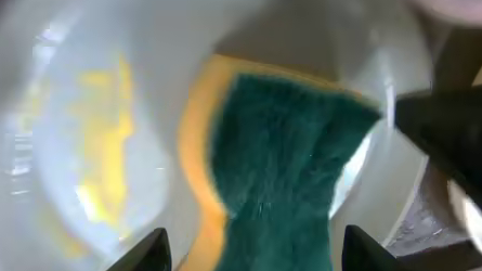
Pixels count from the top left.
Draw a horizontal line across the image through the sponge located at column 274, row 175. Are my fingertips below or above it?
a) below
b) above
a
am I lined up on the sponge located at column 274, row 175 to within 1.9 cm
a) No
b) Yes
b
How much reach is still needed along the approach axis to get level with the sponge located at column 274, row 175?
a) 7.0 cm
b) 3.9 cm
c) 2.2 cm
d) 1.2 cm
b
